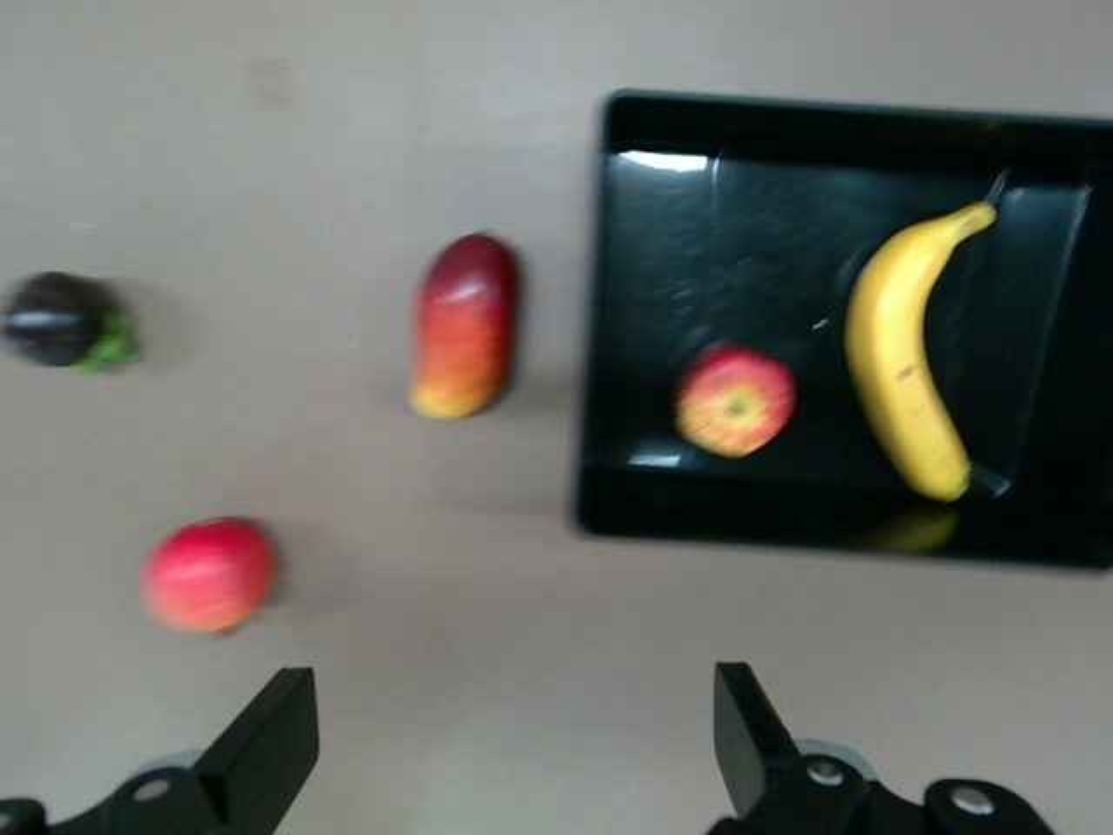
> Suppose the round red fruit at 211,574 leans over sideways onto the yellow banana. Which side of the round red fruit at 211,574 should be propped, right or left, camera's view?
Right.
> In OpenGL-style texture coordinates with v = 0 at the bottom of the image, which has the greater v, the yellow banana or the round red fruit at 211,574?
The yellow banana.
> Gust hitting the yellow banana on its outward-facing side: would it move right or left in the photo?
Left.
> If the round red fruit at 211,574 tows the red-yellow oblong fruit at 466,326 behind it, which way is the pair heading in the image, right or left?
Left.
> If the gripper ignored the item closer to the image's top edge, which of the yellow banana or the round red fruit at 211,574 would it pick?
The round red fruit.
